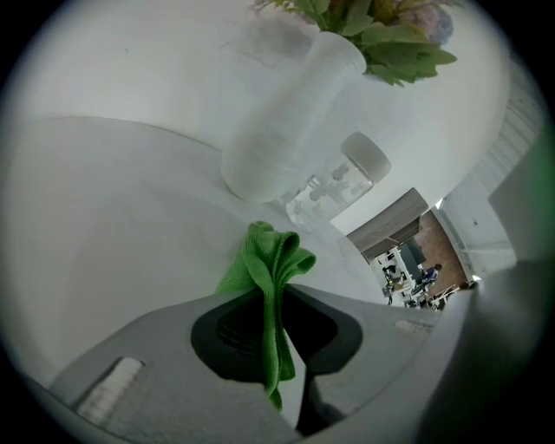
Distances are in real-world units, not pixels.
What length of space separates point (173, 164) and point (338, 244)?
307 mm

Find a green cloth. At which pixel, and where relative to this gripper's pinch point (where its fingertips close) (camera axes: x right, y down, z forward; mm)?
(270, 277), offset (-11, -7, -11)

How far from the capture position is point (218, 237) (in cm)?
12.6

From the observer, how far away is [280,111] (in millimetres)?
99

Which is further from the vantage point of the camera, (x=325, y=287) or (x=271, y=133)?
(x=325, y=287)

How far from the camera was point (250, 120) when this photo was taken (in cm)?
11.2

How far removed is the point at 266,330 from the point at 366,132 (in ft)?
1.348

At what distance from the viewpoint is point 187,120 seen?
16.9cm

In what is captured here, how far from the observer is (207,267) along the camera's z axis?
0.341ft

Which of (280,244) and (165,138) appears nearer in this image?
(280,244)

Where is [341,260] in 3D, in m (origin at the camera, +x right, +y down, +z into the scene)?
(0.123, 0.075, 0.220)

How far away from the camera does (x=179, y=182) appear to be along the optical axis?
0.433ft

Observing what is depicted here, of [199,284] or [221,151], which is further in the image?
[221,151]

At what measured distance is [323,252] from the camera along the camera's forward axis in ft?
0.664

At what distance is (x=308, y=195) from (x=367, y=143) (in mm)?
93

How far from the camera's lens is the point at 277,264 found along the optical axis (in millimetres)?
102

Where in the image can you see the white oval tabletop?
[113, 233]

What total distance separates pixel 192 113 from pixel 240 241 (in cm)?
22.8

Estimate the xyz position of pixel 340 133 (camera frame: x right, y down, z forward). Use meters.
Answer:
(0.148, -0.194, 0.245)
